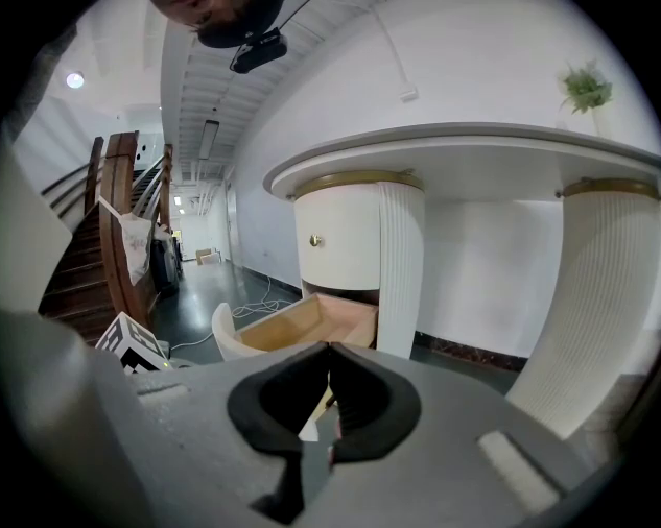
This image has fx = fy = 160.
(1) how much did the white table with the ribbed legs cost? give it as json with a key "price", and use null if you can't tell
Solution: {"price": null}
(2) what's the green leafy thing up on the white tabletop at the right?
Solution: it's a plant in a pale pot or vase.
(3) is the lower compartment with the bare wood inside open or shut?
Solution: it's open
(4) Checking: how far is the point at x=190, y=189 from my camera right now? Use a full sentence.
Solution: From the lens, the point at x=190, y=189 is about 3.69 m away.
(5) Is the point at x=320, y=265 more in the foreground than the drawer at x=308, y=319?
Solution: Yes.
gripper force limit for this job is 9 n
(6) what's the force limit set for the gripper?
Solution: 9 n
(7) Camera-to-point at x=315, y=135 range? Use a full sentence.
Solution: Looking through the camera, the point at x=315, y=135 is about 1.03 m away.
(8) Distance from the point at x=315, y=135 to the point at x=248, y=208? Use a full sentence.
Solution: Between the point at x=248, y=208 and the point at x=315, y=135, the distance is 1.68 m.
